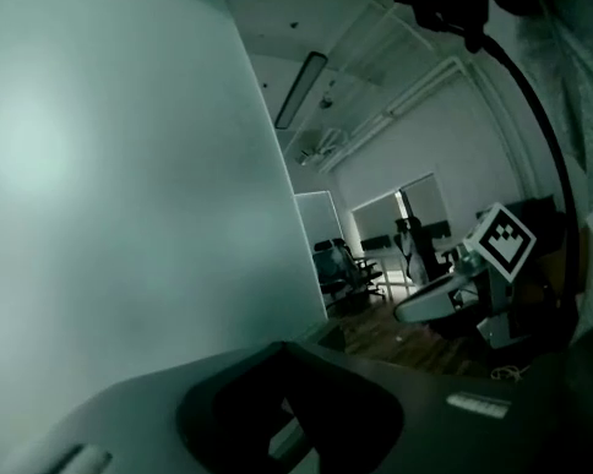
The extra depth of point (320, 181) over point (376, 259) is 1.12 m.
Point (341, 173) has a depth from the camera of 4.15 m.
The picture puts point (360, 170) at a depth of 3.69 m.
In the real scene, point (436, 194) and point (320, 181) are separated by 2.38 m, point to point.
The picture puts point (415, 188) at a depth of 2.84 m.
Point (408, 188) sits 2.95 m from the camera.
